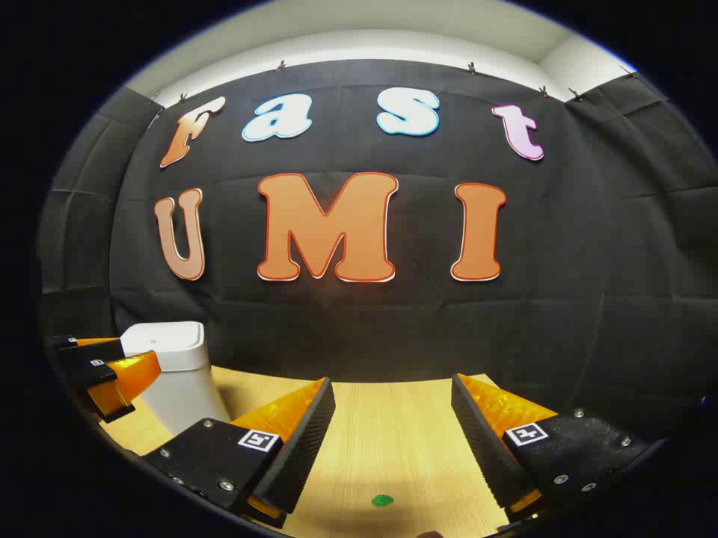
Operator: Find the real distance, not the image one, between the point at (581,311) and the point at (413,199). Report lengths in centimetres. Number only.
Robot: 75.1
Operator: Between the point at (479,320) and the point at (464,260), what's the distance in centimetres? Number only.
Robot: 21.2
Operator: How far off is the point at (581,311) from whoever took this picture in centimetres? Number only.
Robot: 56.6
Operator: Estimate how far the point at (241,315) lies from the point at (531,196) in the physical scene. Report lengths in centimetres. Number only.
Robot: 96.7
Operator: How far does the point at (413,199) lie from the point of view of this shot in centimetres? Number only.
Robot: 57.6
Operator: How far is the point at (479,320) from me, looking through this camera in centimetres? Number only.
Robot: 62.1
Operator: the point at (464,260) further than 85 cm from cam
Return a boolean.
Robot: false
